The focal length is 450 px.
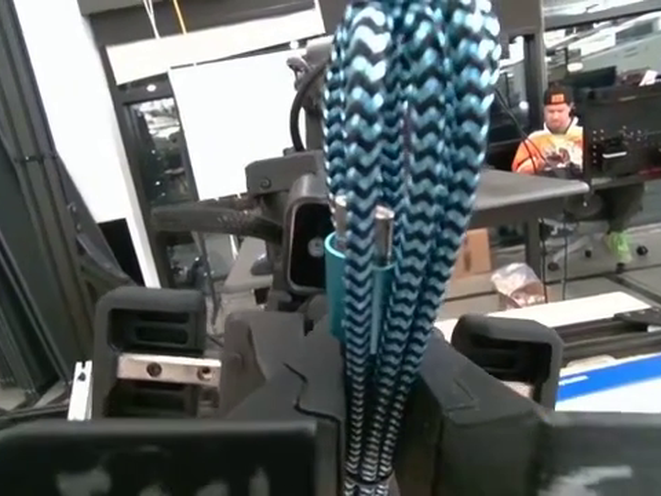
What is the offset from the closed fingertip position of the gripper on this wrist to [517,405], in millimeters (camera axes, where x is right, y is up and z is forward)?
(17, -3, -48)

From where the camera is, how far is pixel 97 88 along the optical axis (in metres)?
3.081

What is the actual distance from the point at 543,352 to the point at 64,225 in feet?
1.645

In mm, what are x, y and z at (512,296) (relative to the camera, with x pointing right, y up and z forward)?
(963, -258, 2372)

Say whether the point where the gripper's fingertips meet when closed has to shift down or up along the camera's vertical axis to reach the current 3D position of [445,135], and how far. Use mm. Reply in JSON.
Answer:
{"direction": "up", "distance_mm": 34}

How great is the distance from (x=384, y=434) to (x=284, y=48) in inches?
128.05

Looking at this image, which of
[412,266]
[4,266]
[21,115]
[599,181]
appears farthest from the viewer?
[4,266]

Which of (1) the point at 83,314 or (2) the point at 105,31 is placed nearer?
(1) the point at 83,314

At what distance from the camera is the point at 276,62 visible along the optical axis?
9.540 feet

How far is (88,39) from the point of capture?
2.986 m

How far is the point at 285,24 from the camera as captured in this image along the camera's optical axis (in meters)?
2.966

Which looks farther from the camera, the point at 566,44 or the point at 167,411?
the point at 566,44

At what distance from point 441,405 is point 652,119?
234.1 cm

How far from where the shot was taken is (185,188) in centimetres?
343.2

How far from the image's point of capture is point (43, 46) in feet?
9.449

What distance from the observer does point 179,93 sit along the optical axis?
9.709 ft

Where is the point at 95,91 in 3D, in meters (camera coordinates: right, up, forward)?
(-1.658, 1.103, 3.081)

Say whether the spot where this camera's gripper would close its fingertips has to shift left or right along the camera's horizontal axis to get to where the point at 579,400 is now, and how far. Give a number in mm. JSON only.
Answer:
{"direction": "right", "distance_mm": 208}

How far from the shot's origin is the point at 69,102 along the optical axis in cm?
302.0

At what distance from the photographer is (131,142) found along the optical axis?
337.3cm

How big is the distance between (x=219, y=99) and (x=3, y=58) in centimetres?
267.7

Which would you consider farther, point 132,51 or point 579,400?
point 132,51

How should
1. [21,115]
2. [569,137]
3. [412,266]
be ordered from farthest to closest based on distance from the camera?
[569,137], [21,115], [412,266]

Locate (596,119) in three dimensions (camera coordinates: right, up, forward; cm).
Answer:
(111.7, 54.0, 187.9)

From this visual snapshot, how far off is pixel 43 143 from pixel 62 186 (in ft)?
0.160

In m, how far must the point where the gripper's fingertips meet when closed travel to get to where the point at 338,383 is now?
0.043

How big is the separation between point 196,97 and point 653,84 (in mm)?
2522
